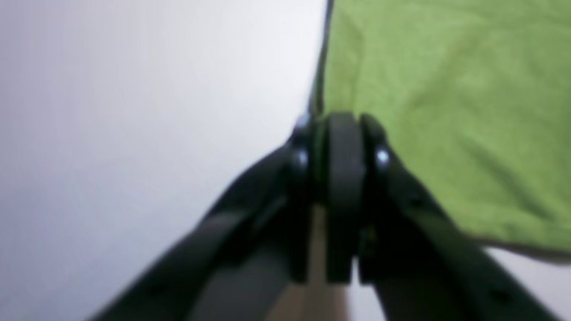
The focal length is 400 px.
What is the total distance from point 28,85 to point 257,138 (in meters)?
0.085

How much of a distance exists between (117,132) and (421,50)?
12.0 centimetres

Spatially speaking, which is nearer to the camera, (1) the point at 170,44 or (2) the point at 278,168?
(2) the point at 278,168

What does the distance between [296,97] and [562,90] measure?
0.111 meters

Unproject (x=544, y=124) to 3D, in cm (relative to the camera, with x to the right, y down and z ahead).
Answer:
(10.5, -1.5, 15.2)

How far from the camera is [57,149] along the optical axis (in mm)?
148

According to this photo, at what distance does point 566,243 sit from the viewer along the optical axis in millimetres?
137

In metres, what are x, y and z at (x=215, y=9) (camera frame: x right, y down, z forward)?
(-0.027, -0.060, 0.163)

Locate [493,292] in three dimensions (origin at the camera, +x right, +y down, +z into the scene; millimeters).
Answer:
(33, 21, 60)

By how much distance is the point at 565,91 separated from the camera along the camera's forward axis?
155 mm

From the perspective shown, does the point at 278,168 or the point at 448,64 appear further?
the point at 448,64

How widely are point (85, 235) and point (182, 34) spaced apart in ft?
0.266

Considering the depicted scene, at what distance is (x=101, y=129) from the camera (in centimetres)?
15.0

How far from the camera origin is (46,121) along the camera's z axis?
0.151 metres

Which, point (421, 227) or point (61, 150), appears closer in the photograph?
point (421, 227)

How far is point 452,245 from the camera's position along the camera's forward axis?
70 mm

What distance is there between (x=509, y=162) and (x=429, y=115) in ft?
0.117

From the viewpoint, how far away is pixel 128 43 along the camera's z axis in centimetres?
16.0

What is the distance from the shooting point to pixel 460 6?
0.166 meters

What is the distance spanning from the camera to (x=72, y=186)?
0.144 m

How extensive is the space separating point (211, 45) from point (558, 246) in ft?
0.493
